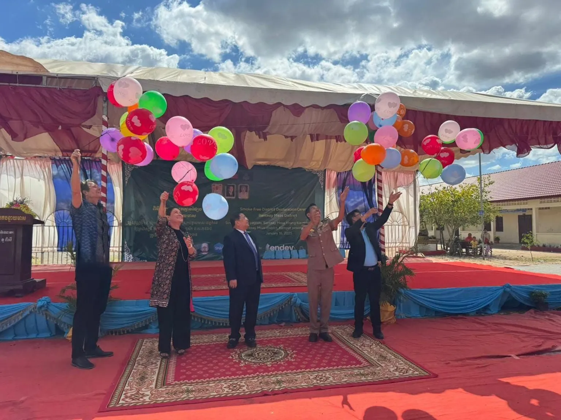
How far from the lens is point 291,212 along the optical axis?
9.32 meters

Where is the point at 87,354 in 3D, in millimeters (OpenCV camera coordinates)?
(-1701, 1275, 3205)

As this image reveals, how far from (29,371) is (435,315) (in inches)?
176

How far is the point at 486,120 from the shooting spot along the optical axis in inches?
205

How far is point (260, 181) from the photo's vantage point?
9148mm

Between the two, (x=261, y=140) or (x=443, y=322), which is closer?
(x=443, y=322)

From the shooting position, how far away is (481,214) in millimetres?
12023

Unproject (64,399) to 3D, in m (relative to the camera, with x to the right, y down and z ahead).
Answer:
(-1.45, 1.28, 2.45)

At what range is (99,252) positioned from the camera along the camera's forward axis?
10.0ft

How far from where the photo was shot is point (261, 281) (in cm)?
359

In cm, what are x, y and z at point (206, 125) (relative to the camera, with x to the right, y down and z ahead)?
(-92, -104, 448)

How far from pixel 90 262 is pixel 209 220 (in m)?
5.89

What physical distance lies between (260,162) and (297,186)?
3.95 feet

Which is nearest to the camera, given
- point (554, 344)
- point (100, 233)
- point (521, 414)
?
point (521, 414)

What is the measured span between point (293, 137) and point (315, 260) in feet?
13.1

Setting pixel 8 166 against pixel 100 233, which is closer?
pixel 100 233

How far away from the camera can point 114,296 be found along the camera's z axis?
4.37 meters

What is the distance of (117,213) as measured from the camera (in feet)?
28.6

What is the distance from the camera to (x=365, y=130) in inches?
159

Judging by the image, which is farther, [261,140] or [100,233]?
[261,140]

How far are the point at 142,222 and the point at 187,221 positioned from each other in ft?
3.37

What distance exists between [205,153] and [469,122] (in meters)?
3.83

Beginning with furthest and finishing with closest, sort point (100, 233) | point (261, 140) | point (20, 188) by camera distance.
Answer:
point (20, 188) → point (261, 140) → point (100, 233)
